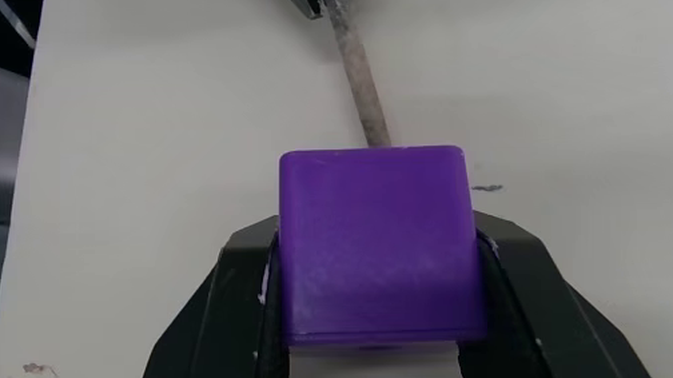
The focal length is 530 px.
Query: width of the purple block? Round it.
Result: 0.03 meters
